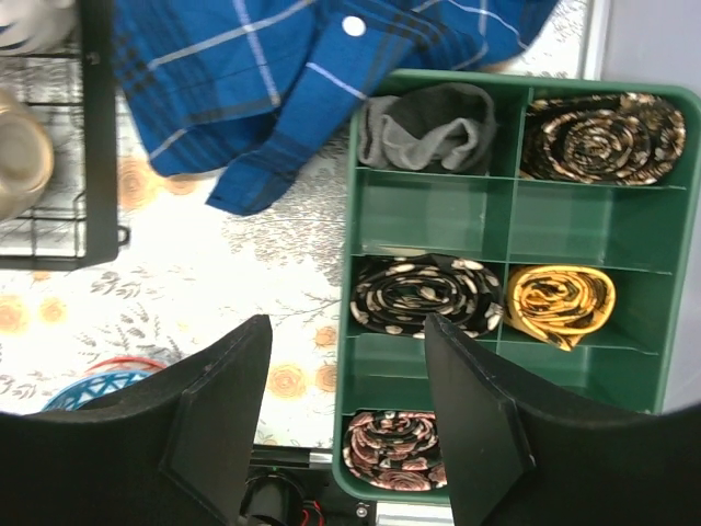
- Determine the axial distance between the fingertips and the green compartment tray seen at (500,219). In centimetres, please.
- 16.1 cm more.
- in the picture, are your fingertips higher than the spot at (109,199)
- No.
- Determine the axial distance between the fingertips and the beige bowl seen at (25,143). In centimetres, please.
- 18.1 cm more.
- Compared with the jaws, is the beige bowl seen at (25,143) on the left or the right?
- Should be left.
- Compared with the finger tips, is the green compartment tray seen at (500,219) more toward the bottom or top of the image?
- The green compartment tray seen at (500,219) is closer to the top edge than the finger tips.
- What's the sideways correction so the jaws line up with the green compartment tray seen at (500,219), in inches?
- My estimate is 4.5 in to the right.
